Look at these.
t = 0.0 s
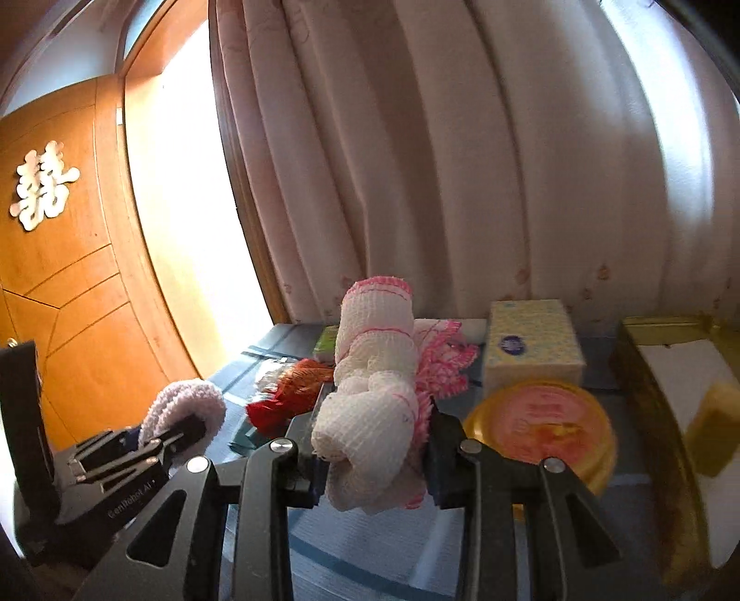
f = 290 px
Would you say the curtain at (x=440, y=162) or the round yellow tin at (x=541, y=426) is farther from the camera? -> curtain
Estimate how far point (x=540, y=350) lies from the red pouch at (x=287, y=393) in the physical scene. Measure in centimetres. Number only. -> 24.3
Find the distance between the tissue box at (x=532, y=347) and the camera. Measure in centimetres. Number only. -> 22.3
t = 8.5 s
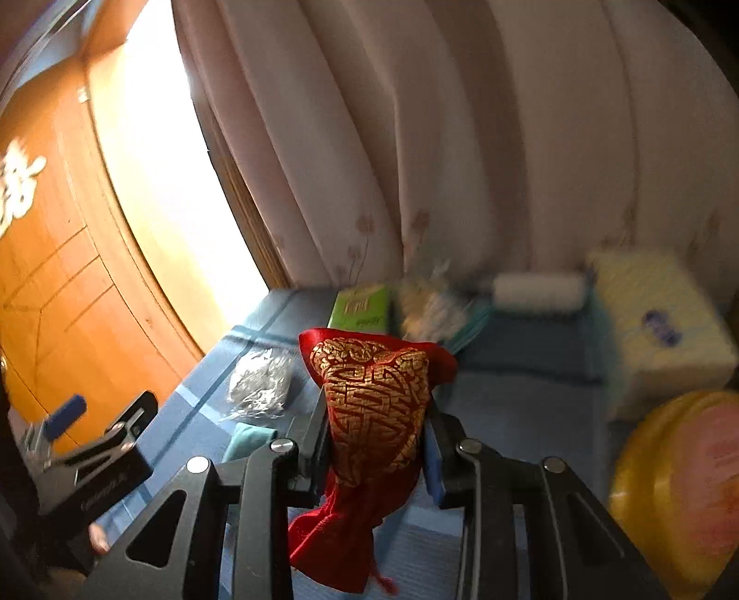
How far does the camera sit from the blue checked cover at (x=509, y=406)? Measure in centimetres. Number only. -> 15.1
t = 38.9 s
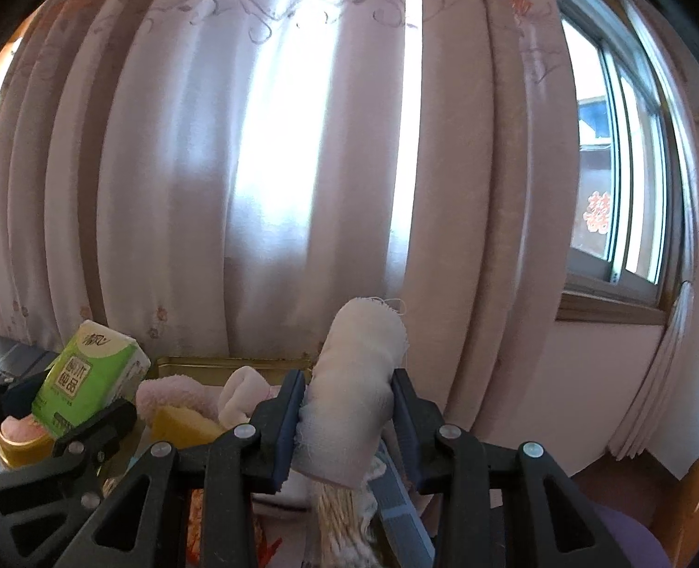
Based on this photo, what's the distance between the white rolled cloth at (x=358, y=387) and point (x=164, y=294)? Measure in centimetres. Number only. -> 30.7
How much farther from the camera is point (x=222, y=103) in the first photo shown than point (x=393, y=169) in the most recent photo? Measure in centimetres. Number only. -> 8.1
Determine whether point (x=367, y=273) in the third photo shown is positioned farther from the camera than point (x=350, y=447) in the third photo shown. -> yep
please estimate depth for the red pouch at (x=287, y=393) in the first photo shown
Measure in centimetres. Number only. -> 27.1
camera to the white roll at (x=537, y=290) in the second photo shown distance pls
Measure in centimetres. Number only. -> 19.9
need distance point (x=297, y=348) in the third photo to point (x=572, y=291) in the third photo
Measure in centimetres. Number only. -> 57.0
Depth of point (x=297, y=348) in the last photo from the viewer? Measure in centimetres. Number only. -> 35.7
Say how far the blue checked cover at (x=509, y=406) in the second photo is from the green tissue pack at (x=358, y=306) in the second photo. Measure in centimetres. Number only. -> 14.7
